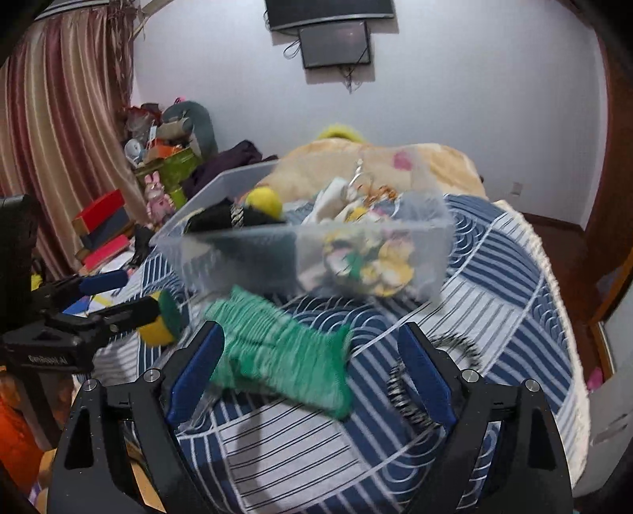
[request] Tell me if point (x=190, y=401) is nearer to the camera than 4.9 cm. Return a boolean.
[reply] false
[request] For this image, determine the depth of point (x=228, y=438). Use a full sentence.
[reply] From where the picture was taken, point (x=228, y=438) is about 12.2 cm away.
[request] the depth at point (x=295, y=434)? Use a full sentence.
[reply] The camera is separated from point (x=295, y=434) by 11.9 cm.
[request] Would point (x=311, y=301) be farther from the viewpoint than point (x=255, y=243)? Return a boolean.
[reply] true
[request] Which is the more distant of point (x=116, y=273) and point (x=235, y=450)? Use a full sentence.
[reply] As for point (x=116, y=273) and point (x=235, y=450), the farther away is point (x=116, y=273).
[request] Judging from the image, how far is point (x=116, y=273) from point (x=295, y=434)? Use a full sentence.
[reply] The actual distance between point (x=116, y=273) and point (x=295, y=434) is close to 22.0 cm.
